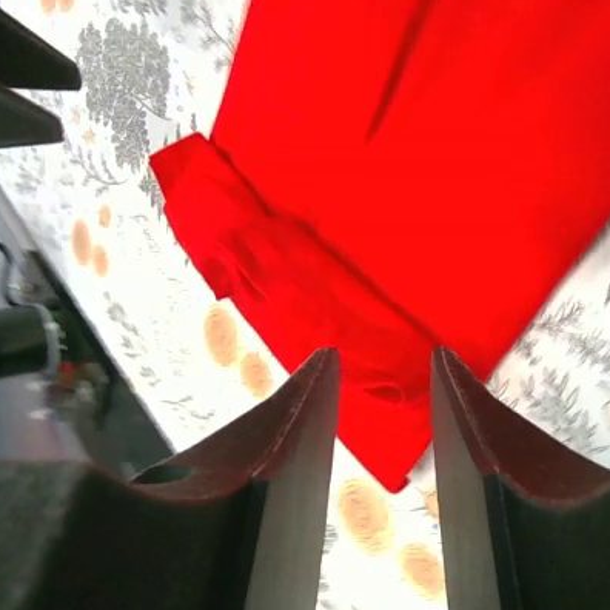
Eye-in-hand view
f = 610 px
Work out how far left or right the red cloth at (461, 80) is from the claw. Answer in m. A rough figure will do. right by 0.03 m
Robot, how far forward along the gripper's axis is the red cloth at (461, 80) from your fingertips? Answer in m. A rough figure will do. about 0.13 m
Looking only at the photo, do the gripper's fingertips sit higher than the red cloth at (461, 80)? no
